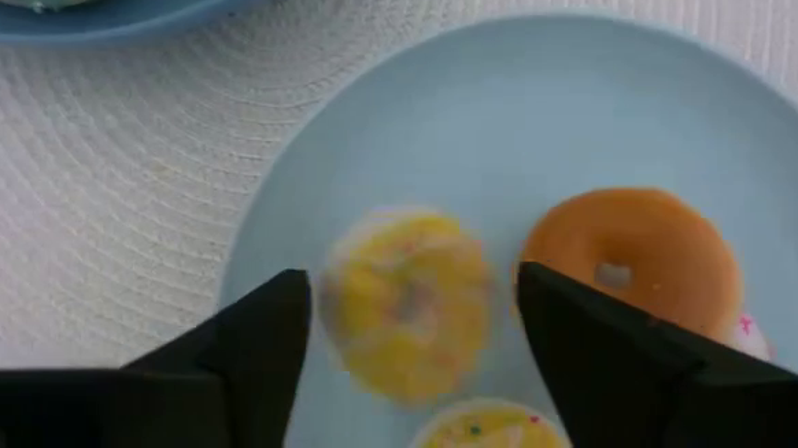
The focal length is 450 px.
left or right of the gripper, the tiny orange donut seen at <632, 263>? right
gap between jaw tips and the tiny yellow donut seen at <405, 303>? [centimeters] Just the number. 1.0
